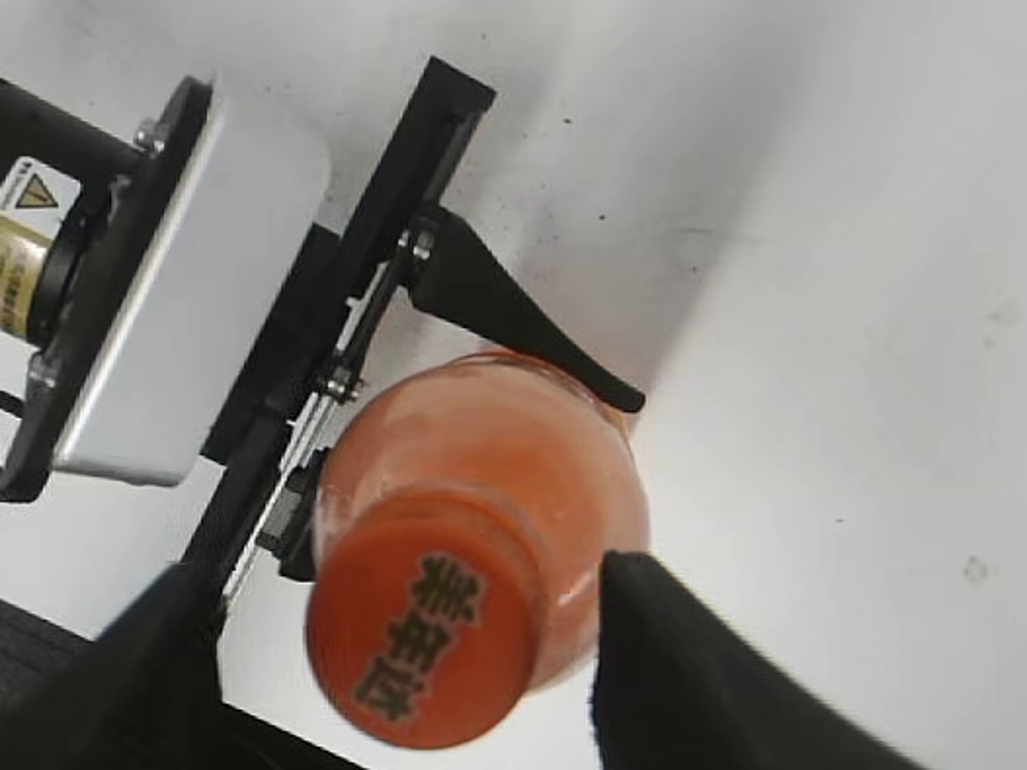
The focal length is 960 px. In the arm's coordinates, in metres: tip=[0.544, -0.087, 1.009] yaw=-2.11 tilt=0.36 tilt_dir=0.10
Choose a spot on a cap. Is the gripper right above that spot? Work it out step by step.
Cap: at (424, 622)
Going straight down, the gripper lands at: (409, 634)
Error right in the image ≈ 0.004 m
Error up in the image ≈ 0.005 m
Image right, in the arm's axes = (cos(yaw), sin(yaw)) = (cos(-2.11), sin(-2.11)) = (-0.513, -0.858)
Image up, in the arm's axes = (-sin(yaw), cos(yaw)) = (0.858, -0.513)
Move = error right × image right + error up × image up = 0.004 × (-0.513, -0.858) + 0.005 × (0.858, -0.513) = (0.002, -0.006) m
Goal = tip + move = (0.544, -0.087) + (0.002, -0.006) = (0.546, -0.093) m
Distance to move = √(0.002² + (-0.006)²) = 0.006 m
Lined up (within 0.02 m)? 0.006 < 0.02, so yes
